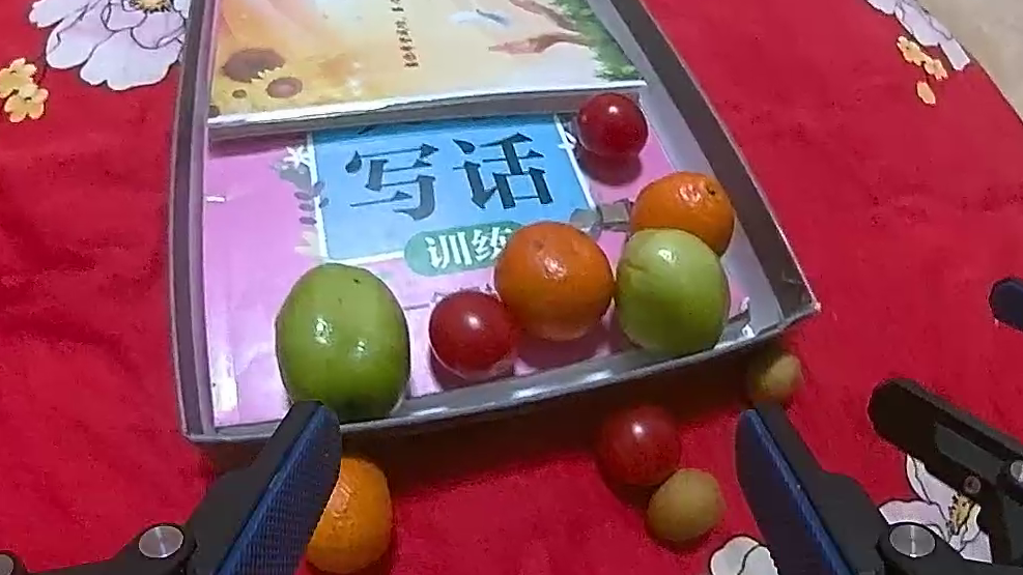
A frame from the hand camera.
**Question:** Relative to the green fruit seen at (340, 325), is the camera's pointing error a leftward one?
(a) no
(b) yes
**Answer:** a

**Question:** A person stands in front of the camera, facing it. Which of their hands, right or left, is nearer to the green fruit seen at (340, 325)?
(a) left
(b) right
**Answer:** b

